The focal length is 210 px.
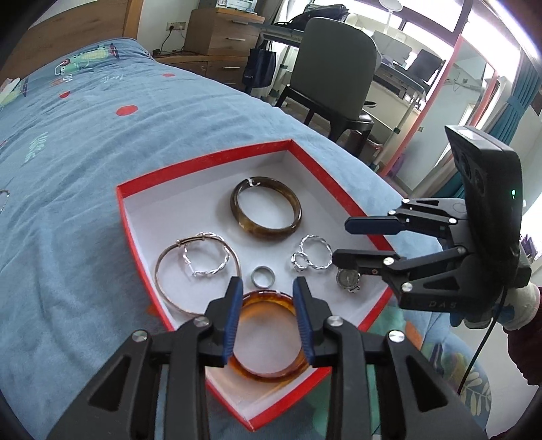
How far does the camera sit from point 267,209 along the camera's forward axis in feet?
0.699

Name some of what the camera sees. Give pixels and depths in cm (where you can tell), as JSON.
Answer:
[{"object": "small ring", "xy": [299, 260]}, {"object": "red box", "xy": [203, 161], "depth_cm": 18.3}, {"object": "chair", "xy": [332, 81], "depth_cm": 72.1}, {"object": "dark bangle", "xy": [266, 213]}, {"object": "silver band ring", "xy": [263, 276]}, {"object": "amber bangle", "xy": [268, 335]}]

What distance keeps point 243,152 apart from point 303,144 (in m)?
0.149

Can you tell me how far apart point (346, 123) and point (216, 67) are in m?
1.146

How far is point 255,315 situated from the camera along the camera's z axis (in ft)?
0.501

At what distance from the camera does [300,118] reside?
5.311ft

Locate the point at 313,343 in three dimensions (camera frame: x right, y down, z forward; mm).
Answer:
(18, 45, 70)

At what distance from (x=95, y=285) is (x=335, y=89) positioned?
100.1 centimetres

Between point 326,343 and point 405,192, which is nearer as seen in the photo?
point 326,343

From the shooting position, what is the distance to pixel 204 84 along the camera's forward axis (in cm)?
42.3

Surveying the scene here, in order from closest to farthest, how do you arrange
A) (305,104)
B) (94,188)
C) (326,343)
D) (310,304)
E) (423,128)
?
(326,343) → (310,304) → (94,188) → (305,104) → (423,128)

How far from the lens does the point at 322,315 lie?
8.3 centimetres

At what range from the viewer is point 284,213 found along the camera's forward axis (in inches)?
8.54

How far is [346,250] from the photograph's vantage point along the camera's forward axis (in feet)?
0.508

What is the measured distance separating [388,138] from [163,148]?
1.403 meters

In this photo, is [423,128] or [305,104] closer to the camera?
[305,104]

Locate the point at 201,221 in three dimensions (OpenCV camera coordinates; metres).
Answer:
(-0.062, -0.006, 0.184)

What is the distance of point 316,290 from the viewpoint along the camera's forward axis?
0.588 ft
